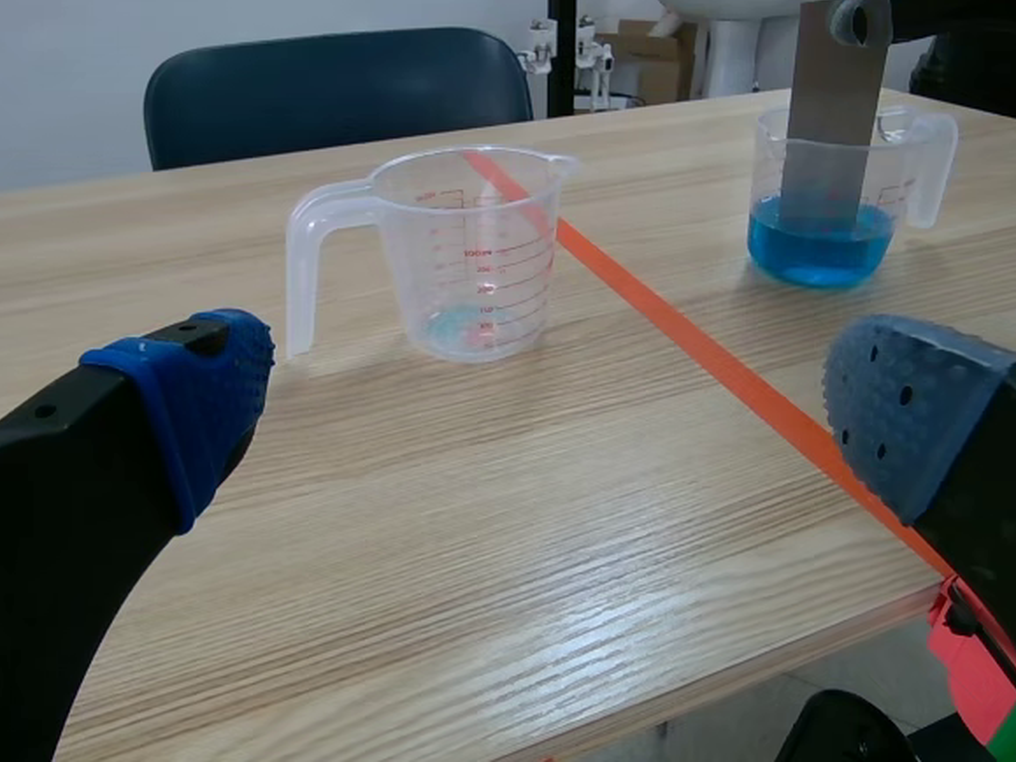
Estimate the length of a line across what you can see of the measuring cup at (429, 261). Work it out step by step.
Real span ≈ 10.3 cm
Opposite edges: (426, 351), (433, 151)
Span in pixels = √((433 − 426)² + (351 − 151)²) = 200 px
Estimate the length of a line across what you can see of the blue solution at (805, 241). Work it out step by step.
Real span ≈ 7.4 cm
Opposite edges: (748, 235), (885, 251)
Span in pixels = √((885 − 748)² + (251 − 235)²) = 138 px
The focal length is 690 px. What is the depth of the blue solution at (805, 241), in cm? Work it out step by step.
Distance from the camera = focal length × real span / span in pixels = 690 × 7.4 / 138 = 37.0 cm
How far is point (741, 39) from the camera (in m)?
2.325
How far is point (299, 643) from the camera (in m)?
0.212
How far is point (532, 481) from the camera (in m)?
0.271
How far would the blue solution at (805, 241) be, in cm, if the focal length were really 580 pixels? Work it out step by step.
Distance from the camera = focal length × real span / span in pixels = 580 × 7.4 / 138 = 31.1 cm
